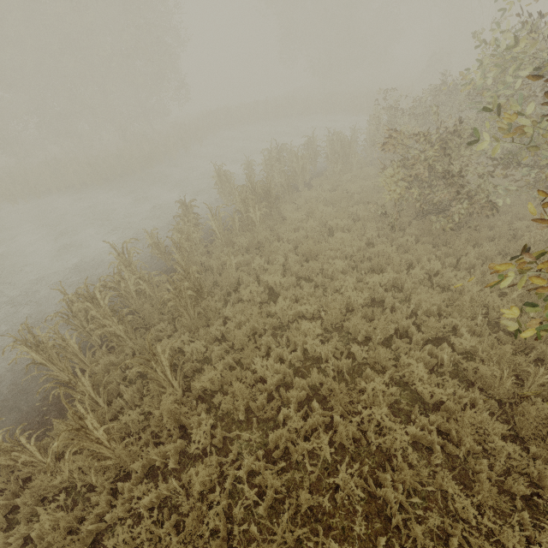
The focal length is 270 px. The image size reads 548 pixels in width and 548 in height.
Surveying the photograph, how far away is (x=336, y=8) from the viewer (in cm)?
2973

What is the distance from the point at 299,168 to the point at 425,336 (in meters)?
9.47

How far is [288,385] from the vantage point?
5633 mm

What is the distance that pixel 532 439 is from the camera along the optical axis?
4.33 meters

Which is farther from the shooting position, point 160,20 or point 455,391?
point 160,20

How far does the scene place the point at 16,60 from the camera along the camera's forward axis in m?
20.5

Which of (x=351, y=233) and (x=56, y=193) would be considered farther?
(x=56, y=193)

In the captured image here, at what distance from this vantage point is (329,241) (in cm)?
907

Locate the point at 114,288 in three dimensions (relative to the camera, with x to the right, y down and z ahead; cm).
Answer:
(-440, 41, 755)

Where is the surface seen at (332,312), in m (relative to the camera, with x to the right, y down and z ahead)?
(1.38, 0.92, 6.44)

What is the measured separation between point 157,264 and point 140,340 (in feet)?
13.6

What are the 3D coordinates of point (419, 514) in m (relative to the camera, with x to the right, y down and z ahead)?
(2.06, 3.38, 3.86)

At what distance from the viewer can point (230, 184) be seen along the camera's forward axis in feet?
41.9

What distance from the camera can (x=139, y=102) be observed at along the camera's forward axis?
983 inches

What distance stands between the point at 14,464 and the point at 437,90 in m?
17.0

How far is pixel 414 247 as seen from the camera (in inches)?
323

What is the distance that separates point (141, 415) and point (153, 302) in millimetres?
2940

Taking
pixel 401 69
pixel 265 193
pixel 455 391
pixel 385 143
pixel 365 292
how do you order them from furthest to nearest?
pixel 401 69 → pixel 265 193 → pixel 385 143 → pixel 365 292 → pixel 455 391

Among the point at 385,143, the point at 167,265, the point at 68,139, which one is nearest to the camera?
the point at 385,143

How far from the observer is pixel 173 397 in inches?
204

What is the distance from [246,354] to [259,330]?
3.10 ft

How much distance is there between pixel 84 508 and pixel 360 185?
41.1 feet

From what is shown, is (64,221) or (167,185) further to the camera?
(167,185)
